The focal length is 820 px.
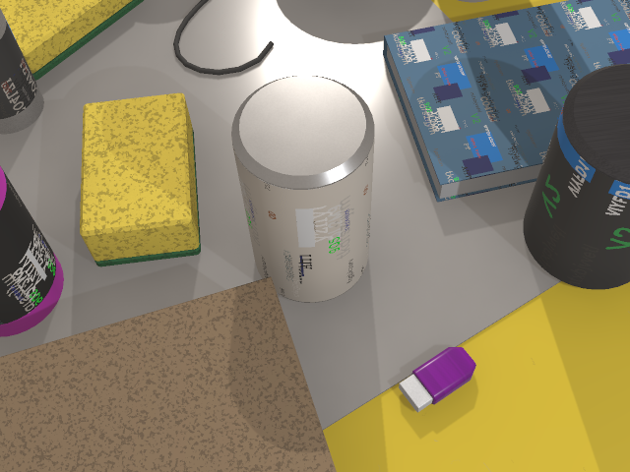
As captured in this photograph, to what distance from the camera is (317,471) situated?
35.5 cm

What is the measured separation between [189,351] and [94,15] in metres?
0.28

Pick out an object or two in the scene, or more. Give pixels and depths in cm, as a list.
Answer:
- sponge (139, 180): 46.2 cm
- plug (438, 378): 42.6 cm
- can (306, 184): 35.9 cm

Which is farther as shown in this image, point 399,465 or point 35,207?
point 35,207

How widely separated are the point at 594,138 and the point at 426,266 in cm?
13.0

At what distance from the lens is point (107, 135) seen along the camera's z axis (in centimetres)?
47.9

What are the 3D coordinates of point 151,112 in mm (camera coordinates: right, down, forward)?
(-98, -74, 487)

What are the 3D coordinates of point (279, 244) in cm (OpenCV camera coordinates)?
(-1.8, 0.4, 40.7)

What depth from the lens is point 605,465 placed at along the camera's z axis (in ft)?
1.35

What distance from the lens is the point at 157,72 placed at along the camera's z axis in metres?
0.55

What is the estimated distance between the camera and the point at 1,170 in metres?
0.39

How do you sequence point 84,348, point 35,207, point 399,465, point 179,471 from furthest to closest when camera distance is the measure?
point 35,207 > point 399,465 > point 84,348 > point 179,471

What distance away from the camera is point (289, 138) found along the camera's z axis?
369mm

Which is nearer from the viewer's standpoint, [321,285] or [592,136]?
[592,136]

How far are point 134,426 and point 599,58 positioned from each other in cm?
36.5

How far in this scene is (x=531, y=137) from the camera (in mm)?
493

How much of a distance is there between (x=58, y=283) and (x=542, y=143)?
0.29 metres

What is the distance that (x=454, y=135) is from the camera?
1.624ft
